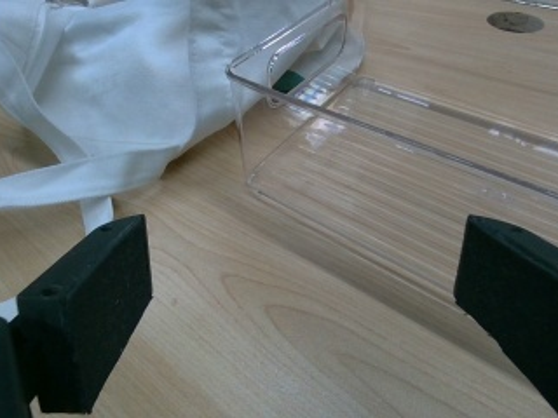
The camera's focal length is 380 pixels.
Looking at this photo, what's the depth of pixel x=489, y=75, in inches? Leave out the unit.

12.2

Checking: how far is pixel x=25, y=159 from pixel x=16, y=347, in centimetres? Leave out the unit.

24.8

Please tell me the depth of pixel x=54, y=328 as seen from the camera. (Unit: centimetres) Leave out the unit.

6.0

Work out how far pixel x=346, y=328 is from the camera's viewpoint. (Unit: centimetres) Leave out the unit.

17.2

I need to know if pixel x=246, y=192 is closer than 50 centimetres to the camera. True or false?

true

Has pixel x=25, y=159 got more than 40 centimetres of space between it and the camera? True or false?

false

